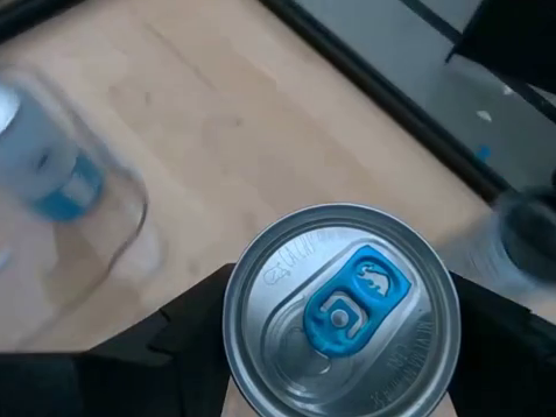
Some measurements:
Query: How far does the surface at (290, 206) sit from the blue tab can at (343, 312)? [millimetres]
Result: Roughly 267mm
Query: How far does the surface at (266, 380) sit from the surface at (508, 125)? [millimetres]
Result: Roughly 1588mm
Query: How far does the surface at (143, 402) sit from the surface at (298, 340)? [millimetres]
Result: Roughly 43mm
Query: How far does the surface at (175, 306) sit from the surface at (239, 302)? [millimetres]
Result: Roughly 15mm
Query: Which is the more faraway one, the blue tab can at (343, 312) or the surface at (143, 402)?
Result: The blue tab can at (343, 312)
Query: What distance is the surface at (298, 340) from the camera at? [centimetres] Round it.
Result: Roughly 9cm
